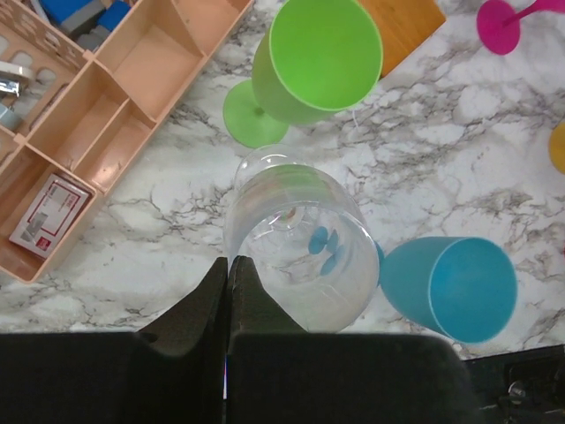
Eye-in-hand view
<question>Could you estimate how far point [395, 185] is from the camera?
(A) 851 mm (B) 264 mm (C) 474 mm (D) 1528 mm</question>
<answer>C</answer>
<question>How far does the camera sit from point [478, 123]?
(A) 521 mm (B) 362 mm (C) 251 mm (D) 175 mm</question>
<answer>A</answer>
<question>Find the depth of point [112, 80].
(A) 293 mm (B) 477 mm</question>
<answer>A</answer>
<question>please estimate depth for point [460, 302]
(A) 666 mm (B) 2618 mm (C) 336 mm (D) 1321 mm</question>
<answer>C</answer>
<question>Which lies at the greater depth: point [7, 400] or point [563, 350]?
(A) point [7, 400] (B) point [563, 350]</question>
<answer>B</answer>
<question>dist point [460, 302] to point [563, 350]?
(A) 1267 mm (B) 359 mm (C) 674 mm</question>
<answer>B</answer>
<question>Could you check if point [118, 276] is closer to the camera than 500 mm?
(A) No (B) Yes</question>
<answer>B</answer>
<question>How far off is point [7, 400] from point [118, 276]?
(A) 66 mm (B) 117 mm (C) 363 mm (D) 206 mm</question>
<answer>C</answer>
